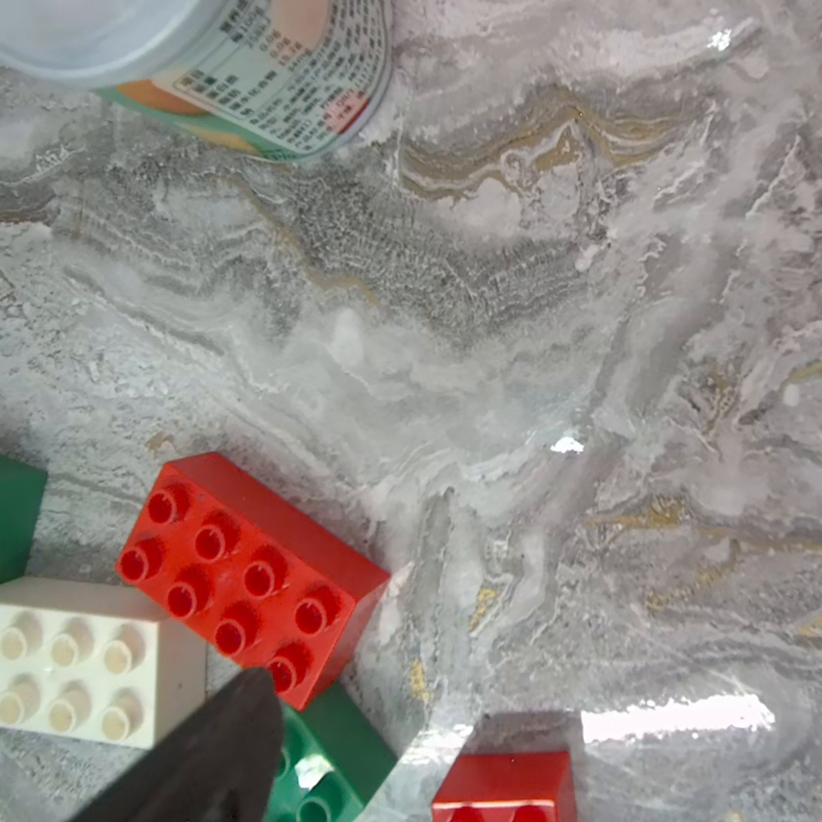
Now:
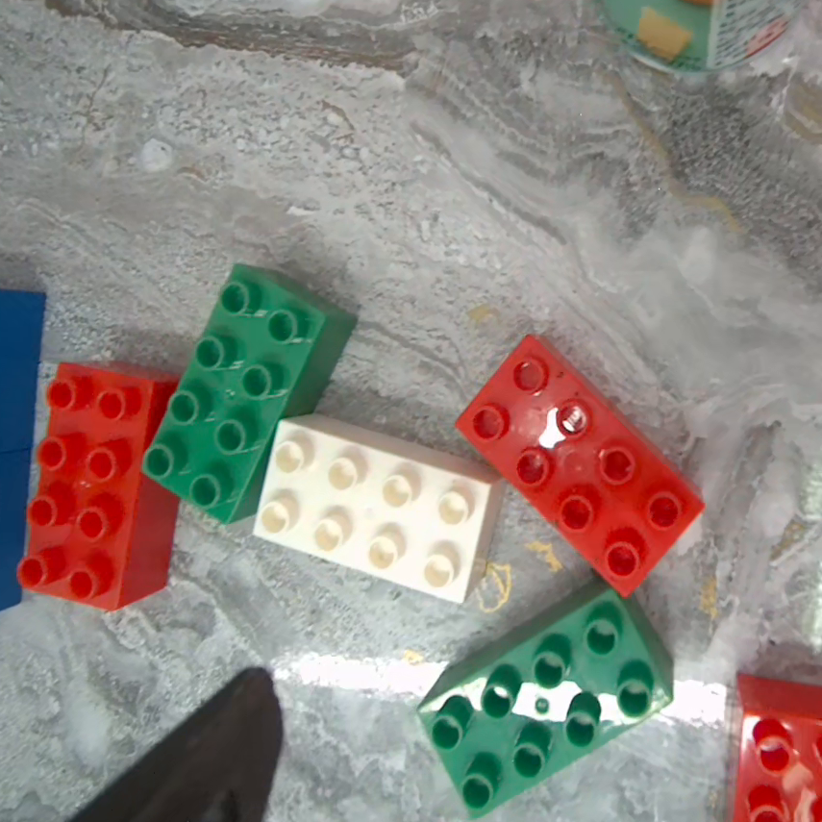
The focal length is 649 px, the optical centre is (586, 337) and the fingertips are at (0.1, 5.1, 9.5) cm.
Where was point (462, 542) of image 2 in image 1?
[141, 686]
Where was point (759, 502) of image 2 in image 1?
[448, 574]
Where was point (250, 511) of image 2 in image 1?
out of view
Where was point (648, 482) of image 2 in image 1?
[296, 589]
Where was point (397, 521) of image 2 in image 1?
[78, 678]
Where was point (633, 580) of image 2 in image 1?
[295, 692]
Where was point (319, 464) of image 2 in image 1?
out of view
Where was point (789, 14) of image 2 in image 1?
[355, 85]
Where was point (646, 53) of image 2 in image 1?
[244, 153]
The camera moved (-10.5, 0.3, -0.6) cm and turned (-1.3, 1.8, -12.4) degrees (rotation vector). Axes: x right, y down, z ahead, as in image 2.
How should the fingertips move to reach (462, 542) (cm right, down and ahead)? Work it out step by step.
Same point in image 1: (141, 686)
Lens distortion: small
Without the rotation = (141, 686) rotated by (1.3, -1.8, 12.4) degrees = (51, 569)
Disparity in x = 51 - 462 = -411 px
Pixels from centre = 51 - 586 = -535 px
Depth = (focal length × move right - pixels from centre × move ahead) / disparity = (649 × (-10.5) - (-535) × (-0.6)) / (-411) = (-6814.5 - 321) / (-411) = -7135.5 / (-411) = 17.4 cm
Right of the camera ≈ -3.3 cm
Down from the camera ≈ 5.1 cm
Offset = (right, down, depth) - fingertips = (-3.3, 5.1, 17.4) - (0.1, 5.1, 9.5) = (-3.4, 0.0, 7.9) cm
Would closing now pinch that exact spot? no
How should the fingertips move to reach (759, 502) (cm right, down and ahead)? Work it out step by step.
Same point in image 1: (448, 574)
Lens distortion: small
Without the rotation = (448, 574) rotated by (1.3, -1.8, 12.4) degrees = (381, 522)
Disparity in x = 381 - 759 = -378 px
Pixels from centre = 381 - 586 = -205 px
Depth = (focal length × move right - pixels from centre × move ahead) / disparity = (649 × (-10.5) - (-205) × (-0.6)) / (-378) = (-6814.5 - 123) / (-378) = -6937.5 / (-378) = 18.4 cm
Right of the camera ≈ 4.9 cm
Down from the camera ≈ 4.3 cm
Offset = (right, down, depth) - fingertips = (4.9, 4.3, 18.4) - (0.1, 5.1, 9.5) = (4.8, -0.8, 8.9) cm
Would closing now pinch that exact spot? no
